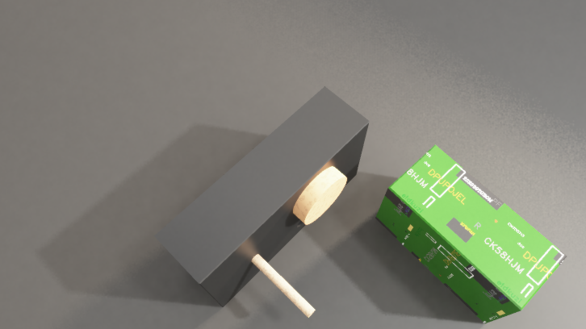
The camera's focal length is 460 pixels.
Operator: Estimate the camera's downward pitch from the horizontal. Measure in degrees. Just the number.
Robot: 64
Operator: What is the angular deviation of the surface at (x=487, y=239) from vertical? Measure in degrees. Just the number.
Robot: 90
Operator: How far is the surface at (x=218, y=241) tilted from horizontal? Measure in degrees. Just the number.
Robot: 0
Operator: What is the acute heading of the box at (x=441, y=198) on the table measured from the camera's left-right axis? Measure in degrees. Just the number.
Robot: 48
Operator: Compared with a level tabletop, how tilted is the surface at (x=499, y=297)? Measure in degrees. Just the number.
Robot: 90
